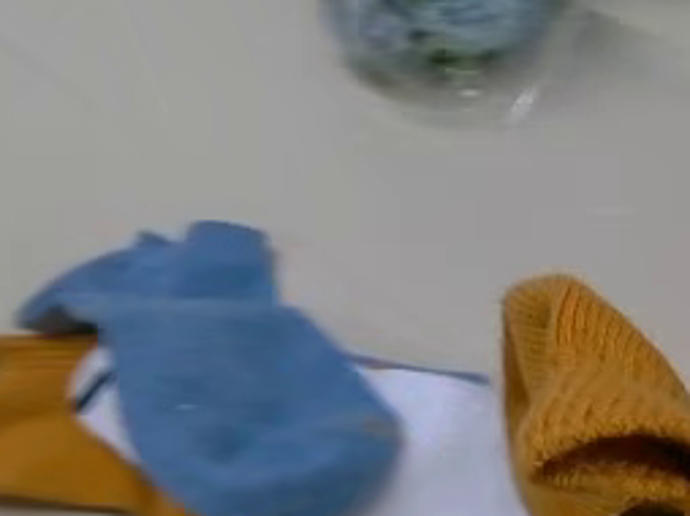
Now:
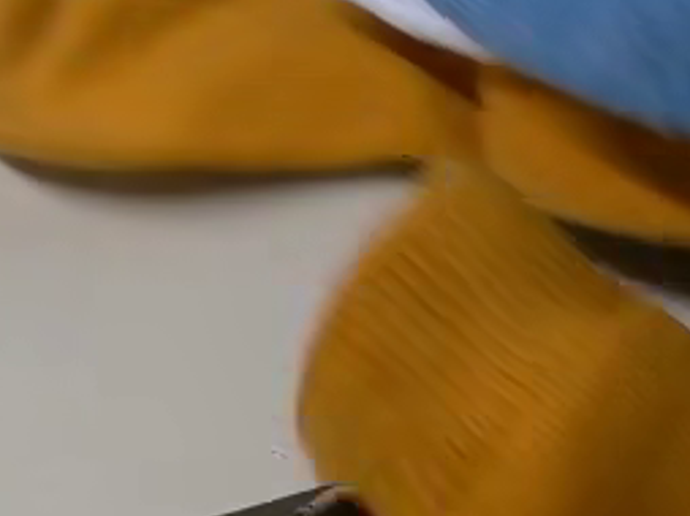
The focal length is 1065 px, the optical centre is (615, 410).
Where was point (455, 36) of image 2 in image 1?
[148, 474]
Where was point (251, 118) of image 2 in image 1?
[45, 477]
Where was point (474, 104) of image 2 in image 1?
[151, 490]
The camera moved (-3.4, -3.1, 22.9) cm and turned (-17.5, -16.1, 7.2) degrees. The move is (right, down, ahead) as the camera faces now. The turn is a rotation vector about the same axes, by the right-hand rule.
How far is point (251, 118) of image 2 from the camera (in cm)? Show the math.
Same point in image 1: (45, 477)
Lens distortion: small
Corrected for the turn = (45, 477) rotated by (17.5, 16.1, -7.2) degrees = (374, 203)
Shift in x = 374 - 251 = 123 px
Pixels from centre = 374 - 615 = -241 px
Depth = (focal length · move right - pixels from centre · move ahead) / shift = (1065 · (-3.4) - (-241) · 22.9) / 123 = (-3621 - (-5518.9)) / 123 = 1897.9 / 123 = 15.4 cm
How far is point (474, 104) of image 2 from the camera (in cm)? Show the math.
Same point in image 1: (151, 490)
Lens distortion: small
Corrected for the turn = (151, 490) rotated by (17.5, 16.1, -7.2) degrees = (465, 202)
Shift in y = 202 - 104 = 98 px
Pixels from centre = 202 - 410 = -208 px
Depth = (focal length · move down - pixels from centre · move ahead) / shift = (1065 · (-3.1) - (-208) · 22.9) / 98 = (-3301.5 - (-4763.2)) / 98 = 1461.7 / 98 = 14.9 cm
